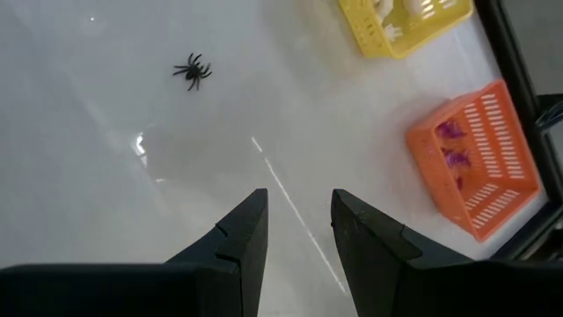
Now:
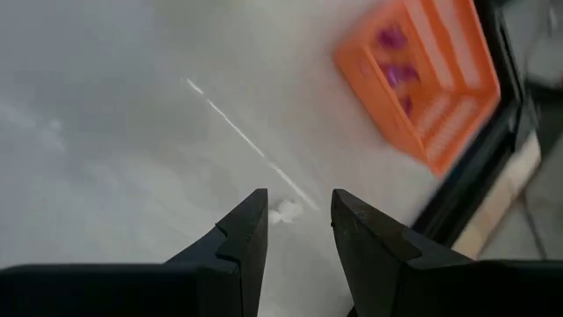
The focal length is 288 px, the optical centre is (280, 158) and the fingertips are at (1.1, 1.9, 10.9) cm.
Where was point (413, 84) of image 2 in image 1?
[466, 170]
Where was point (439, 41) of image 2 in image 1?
[489, 141]
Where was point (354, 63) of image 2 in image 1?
[422, 144]
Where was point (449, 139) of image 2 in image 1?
[494, 214]
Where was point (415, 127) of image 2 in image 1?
[464, 201]
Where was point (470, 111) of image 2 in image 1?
[514, 196]
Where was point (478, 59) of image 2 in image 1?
[520, 157]
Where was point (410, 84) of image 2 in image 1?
[463, 169]
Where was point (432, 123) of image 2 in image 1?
[479, 201]
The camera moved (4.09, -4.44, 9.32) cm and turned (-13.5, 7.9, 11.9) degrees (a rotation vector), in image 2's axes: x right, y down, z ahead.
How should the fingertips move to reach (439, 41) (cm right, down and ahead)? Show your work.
Match in image 1: (489, 141)
Lens distortion: small, but the parallax is too slight for a reliable depth
Depth by eye ≈ 27.2 cm
Right of the camera ≈ 15.2 cm
Down from the camera ≈ -11.2 cm
From the fingertips = (right, down, depth) - fingertips = (15.2, -11.2, 27.2) - (1.1, 1.9, 10.9) = (14.1, -13.1, 16.3) cm
Between the fingers? no
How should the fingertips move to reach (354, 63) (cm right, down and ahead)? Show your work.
Match in image 1: (422, 144)
Lens distortion: small
Without the rotation = (422, 144) rotated by (13.5, -7.9, -11.9) degrees = (369, 52)
Disparity in x = 369 - 354 = 15 px
Pixels from centre = 369 - 280 = 89 px
Depth = (focal length · move right - pixels from centre · move ahead) / disparity = (288 · 4.09 - 89 · 9.32) / 15 = (1177.92 - 829.48) / 15 = 348.44 / 15 = 23.2 cm
Right of the camera = (x - centre x) · depth / focal length = (354 - 280) · 23.2 / 288 = 6.0 cm
Down from the camera = (y - centre y) · depth / focal length = (63 - 158) · 23.2 / 288 = -7.7 cm
From the fingertips = (right, down, depth) - fingertips = (6.0, -7.7, 23.2) - (1.1, 1.9, 10.9) = (4.9, -9.6, 12.3) cm
Between the fingers? no
